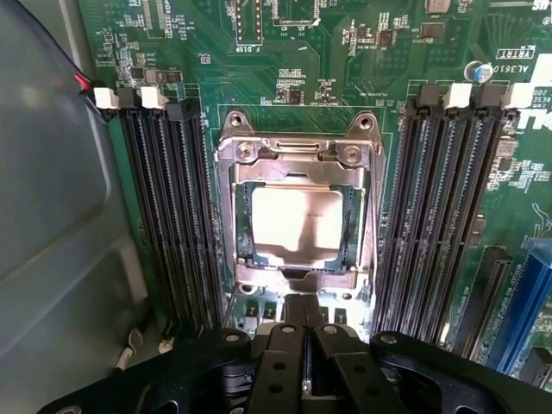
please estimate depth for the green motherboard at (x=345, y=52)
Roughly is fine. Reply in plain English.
About 13 cm.
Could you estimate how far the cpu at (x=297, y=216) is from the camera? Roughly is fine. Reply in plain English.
16 cm.
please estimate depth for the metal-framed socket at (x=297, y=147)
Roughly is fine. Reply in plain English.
15 cm from the camera.
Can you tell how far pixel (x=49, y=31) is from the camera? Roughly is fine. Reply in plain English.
13 cm.
